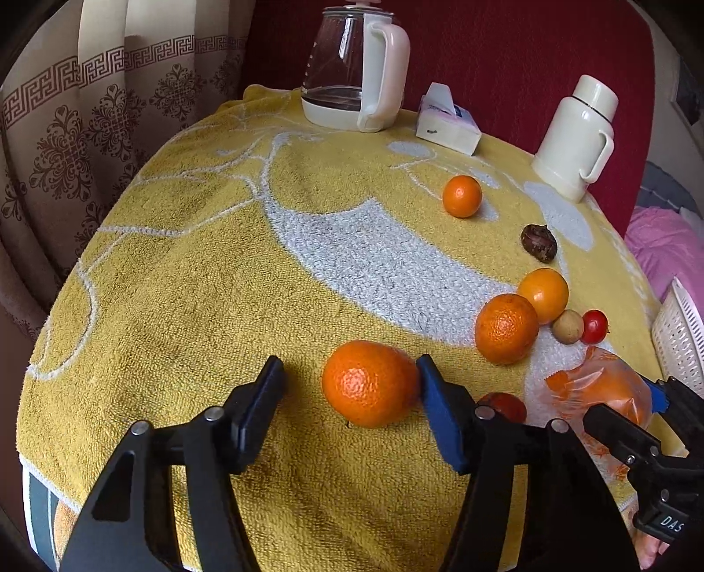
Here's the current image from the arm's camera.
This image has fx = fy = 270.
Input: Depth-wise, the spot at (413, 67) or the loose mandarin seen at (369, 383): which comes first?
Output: The loose mandarin seen at (369, 383)
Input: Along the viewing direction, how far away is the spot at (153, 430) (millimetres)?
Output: Approx. 62mm
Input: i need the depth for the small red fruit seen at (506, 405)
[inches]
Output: Approx. 4.0in
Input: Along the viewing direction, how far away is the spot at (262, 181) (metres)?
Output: Approx. 0.205m
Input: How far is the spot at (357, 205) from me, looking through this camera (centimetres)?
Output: Approx. 21.1cm
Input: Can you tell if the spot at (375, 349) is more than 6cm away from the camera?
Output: Yep
